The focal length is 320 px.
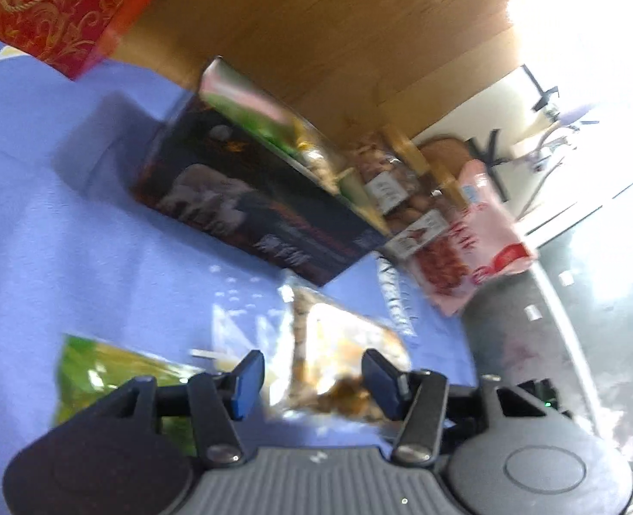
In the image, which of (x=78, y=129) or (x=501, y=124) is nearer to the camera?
(x=78, y=129)

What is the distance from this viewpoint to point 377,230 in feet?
0.89

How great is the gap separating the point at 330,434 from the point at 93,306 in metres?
0.18

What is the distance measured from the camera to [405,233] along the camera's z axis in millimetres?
485

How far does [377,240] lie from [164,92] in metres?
0.27

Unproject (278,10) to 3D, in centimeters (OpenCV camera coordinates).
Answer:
(-4.4, -29.3, 29.3)

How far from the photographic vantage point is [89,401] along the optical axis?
0.331 ft

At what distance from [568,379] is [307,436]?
2.108ft

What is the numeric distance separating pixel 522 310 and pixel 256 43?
2.454 ft

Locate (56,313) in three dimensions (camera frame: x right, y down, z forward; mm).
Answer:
(-120, 23, 110)

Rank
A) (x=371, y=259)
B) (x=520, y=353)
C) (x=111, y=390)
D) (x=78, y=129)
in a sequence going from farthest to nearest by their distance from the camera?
(x=520, y=353) > (x=371, y=259) > (x=78, y=129) > (x=111, y=390)

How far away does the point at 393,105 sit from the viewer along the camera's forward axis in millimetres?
429

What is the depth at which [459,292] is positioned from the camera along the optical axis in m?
0.57

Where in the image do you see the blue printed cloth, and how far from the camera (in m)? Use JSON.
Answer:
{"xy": [73, 245], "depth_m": 0.134}

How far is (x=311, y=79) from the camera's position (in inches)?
14.91

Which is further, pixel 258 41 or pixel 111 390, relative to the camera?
pixel 258 41

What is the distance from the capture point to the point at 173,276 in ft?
0.59

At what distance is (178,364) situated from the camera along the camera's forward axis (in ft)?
0.49
